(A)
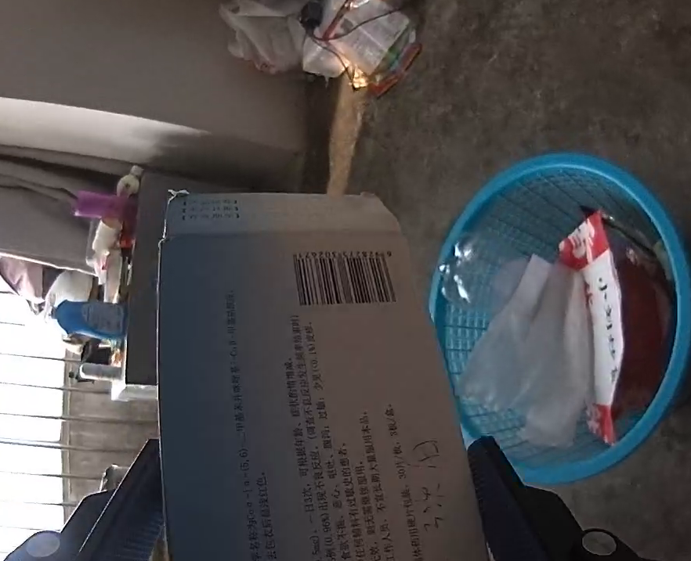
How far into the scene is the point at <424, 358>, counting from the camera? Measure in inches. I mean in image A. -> Roughly 4.5 inches
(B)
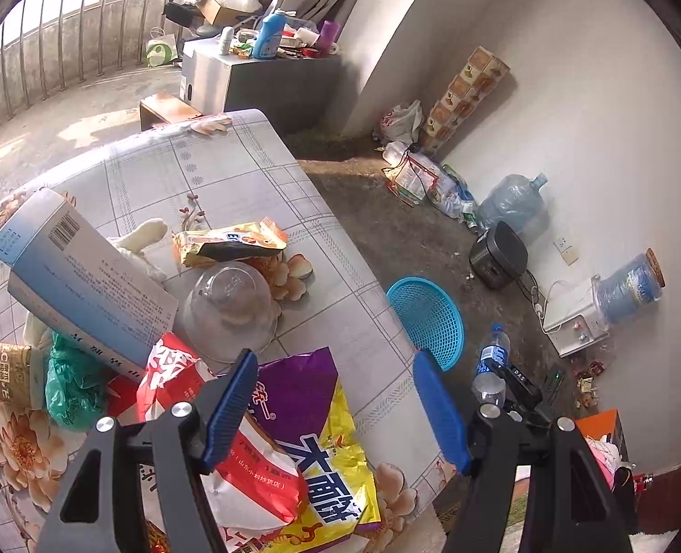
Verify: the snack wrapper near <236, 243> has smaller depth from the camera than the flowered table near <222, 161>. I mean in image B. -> Yes
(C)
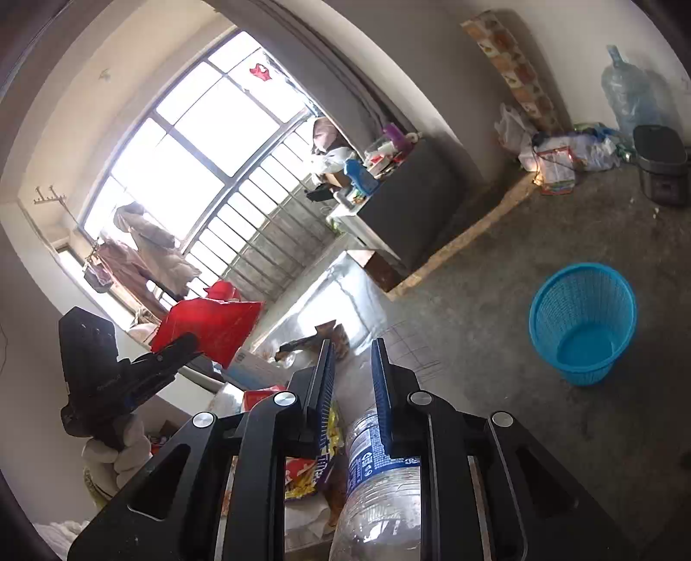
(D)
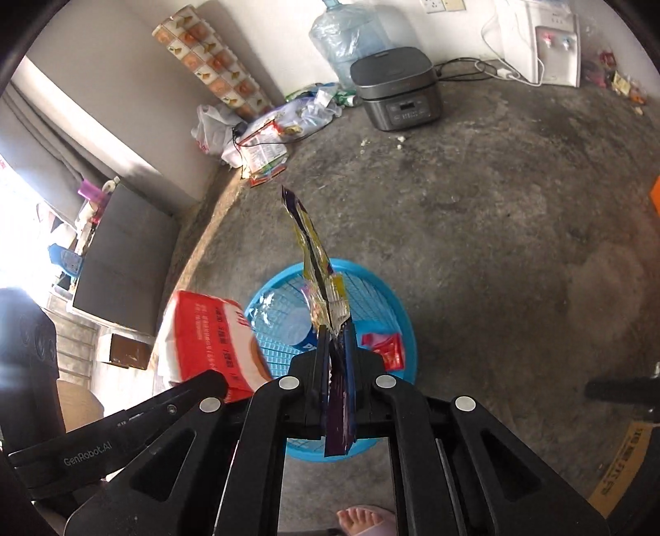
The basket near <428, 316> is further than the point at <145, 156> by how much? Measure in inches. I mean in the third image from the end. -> Roughly 20.6 inches
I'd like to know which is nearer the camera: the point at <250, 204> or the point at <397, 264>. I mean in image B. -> The point at <250, 204>
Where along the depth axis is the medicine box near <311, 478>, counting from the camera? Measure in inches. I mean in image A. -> Roughly 3.7 inches
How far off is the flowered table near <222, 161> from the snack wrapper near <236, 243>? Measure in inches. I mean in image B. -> Roughly 7.1 inches
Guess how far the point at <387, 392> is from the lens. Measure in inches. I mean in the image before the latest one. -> Roughly 3.4 inches
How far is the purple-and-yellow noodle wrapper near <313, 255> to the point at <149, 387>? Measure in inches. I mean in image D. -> Roughly 41.6 inches
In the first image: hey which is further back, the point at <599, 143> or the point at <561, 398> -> The point at <599, 143>
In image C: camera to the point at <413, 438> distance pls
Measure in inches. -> Roughly 2.7 inches
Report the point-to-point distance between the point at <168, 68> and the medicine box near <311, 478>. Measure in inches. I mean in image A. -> Roughly 50.5 inches
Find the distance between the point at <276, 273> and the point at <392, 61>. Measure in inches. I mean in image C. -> Roughly 83.0 inches
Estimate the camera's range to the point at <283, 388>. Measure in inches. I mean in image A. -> Roughly 4.1 inches
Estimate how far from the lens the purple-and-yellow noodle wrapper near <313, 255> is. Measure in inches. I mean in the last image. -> Roughly 5.6 inches
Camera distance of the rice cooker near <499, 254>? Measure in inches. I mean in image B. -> Roughly 41.1 inches
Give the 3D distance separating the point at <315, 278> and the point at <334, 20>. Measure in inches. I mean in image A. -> Roughly 41.3 inches
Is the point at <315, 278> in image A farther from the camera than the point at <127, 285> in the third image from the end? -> No
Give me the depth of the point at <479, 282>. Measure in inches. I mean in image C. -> Roughly 36.3 inches
